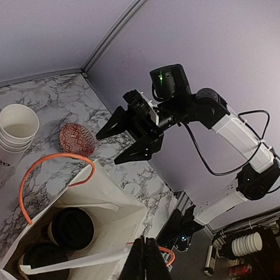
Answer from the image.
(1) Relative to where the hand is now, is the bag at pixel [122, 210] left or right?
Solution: Left.
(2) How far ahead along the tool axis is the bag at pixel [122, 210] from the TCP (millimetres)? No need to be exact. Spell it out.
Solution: One hundred ninety-three millimetres.
